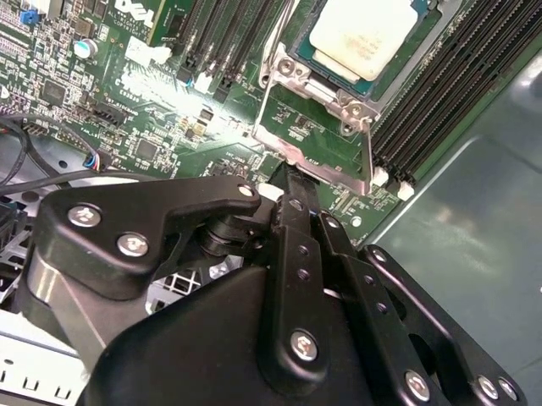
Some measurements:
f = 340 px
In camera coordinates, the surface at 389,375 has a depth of 2.6 inches.
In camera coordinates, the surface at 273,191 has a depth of 5.4 inches.
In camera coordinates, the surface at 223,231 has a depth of 4.4 inches.
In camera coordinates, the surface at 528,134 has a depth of 6.5 inches.
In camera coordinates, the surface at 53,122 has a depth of 7.8 inches.
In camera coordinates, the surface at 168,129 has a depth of 8.0 inches.
